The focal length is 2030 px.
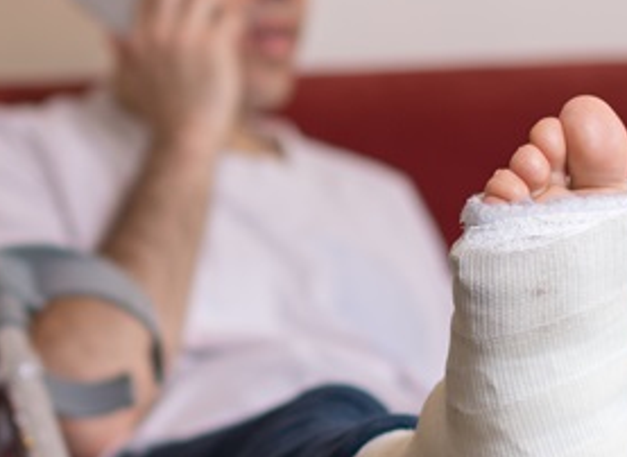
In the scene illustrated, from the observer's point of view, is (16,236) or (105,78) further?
(105,78)

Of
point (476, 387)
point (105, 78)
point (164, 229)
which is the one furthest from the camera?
point (105, 78)

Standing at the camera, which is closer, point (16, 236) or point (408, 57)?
point (16, 236)

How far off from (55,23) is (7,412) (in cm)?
107

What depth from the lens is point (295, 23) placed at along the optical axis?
82.8 inches

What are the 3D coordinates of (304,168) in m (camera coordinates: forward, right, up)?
(2.03, -0.01, 0.06)

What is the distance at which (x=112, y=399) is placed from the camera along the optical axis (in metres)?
1.43

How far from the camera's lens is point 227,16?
6.61 ft

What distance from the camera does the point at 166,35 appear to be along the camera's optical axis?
197cm

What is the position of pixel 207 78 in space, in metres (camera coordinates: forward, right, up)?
(1.93, -0.10, 0.14)

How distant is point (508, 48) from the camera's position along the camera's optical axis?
96.2 inches

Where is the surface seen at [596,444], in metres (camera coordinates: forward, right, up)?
(0.87, 0.12, -0.09)

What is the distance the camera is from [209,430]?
1.53 m

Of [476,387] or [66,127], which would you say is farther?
[66,127]

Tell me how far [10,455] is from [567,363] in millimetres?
931

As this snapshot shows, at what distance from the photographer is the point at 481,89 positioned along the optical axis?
210cm

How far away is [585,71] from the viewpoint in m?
2.12

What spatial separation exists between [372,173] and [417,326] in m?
0.19

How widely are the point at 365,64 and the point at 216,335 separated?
73cm

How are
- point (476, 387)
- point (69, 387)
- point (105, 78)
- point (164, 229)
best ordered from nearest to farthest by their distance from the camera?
point (476, 387) → point (69, 387) → point (164, 229) → point (105, 78)

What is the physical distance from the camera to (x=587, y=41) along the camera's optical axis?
2.44 metres

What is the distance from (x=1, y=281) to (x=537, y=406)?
0.62m

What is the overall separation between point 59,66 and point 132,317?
2.98 ft
